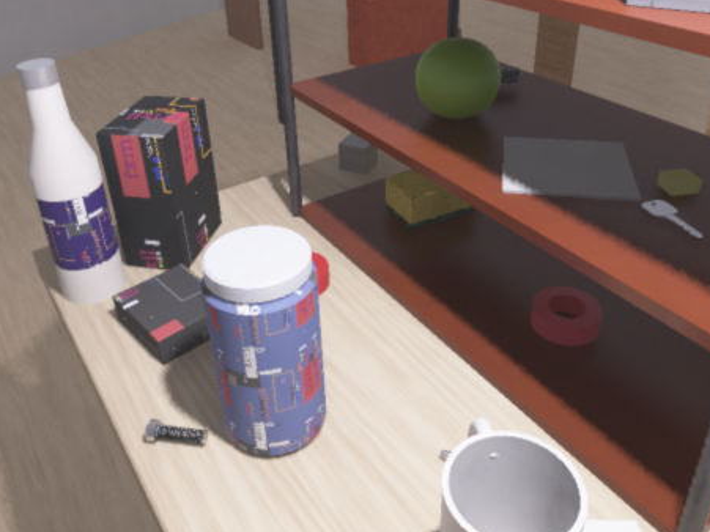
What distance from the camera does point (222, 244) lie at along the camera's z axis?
1.487 feet

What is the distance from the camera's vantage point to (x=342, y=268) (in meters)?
0.69

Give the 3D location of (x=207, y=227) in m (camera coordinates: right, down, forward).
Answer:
(-0.162, -0.043, 0.731)

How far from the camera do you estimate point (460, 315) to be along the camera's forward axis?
24.05 inches

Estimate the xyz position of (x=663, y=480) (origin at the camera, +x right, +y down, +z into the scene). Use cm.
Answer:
(20.4, 14.0, 46.7)

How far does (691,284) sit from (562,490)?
13.8 centimetres

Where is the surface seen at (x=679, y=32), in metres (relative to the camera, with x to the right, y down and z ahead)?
(0.153, -0.111, 0.309)

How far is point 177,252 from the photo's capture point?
68.1 centimetres

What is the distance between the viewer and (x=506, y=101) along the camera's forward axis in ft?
2.07

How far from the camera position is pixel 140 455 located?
0.51 metres

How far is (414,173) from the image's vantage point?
750 millimetres

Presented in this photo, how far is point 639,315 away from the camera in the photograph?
1.982 feet

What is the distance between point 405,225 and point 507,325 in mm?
185

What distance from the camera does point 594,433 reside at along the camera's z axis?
500 millimetres
